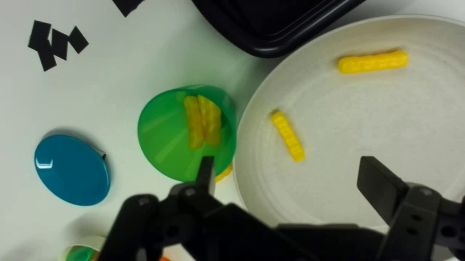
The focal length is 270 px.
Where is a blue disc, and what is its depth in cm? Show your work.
Location: (73, 170)
Endpoints: (34, 151), (109, 188)
Size in the image = sqrt((109 - 34)^2 + (188 - 151)^2) = 84 px
Real size: about 10.0 cm
Distance = focal length * real size / size in the image = 270 * 10.0 / 84 = 32.1 cm
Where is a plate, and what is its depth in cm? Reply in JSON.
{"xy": [338, 119], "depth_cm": 25.8}
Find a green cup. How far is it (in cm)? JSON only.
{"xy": [161, 127], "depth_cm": 23.8}
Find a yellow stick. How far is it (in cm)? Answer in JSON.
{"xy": [374, 62], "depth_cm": 22.5}
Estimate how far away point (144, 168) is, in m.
0.315
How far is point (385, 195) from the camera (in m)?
0.131
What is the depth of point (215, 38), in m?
0.250
